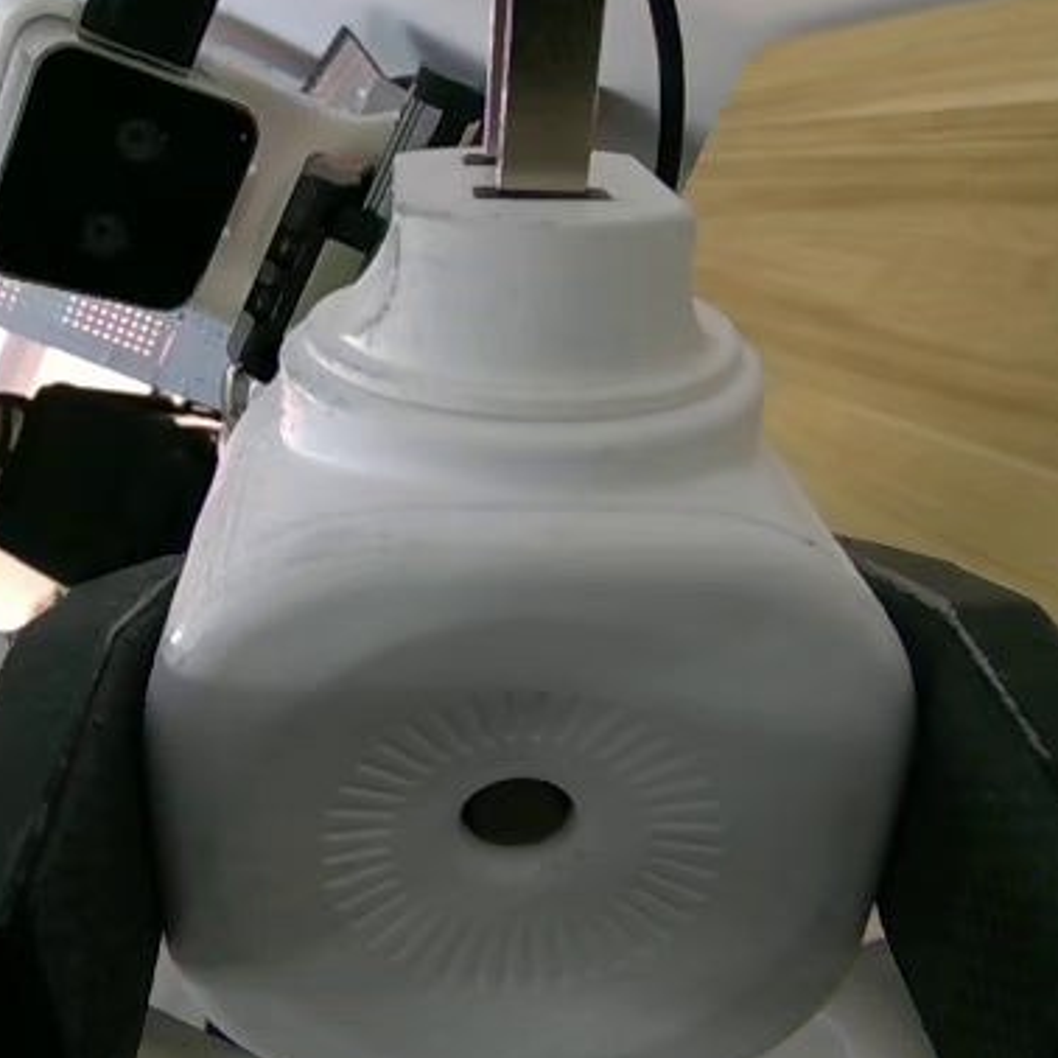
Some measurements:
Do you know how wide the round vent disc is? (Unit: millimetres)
30 mm
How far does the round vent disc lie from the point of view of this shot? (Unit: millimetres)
81 mm
